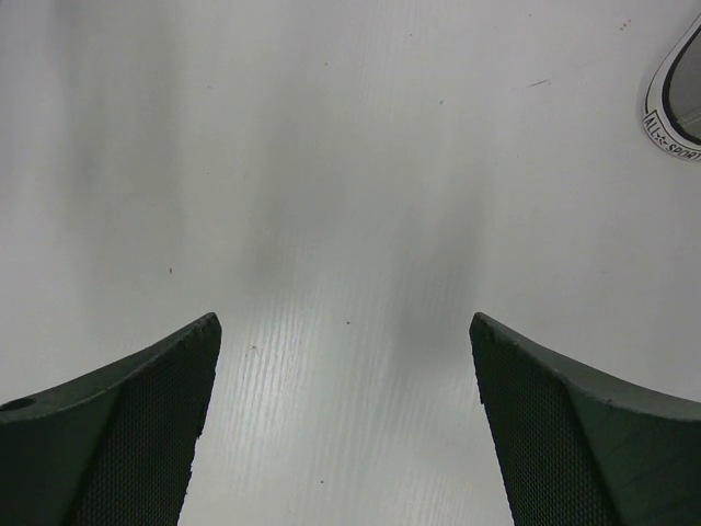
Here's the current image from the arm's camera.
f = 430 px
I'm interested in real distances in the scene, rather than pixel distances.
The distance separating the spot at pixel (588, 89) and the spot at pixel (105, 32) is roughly 355 mm.
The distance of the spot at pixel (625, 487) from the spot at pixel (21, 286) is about 391 mm.
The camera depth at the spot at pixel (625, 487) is 66 mm.
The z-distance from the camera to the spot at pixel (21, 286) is 324 mm.
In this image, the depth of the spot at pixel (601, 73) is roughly 269 mm.
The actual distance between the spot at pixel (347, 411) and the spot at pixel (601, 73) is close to 270 mm.
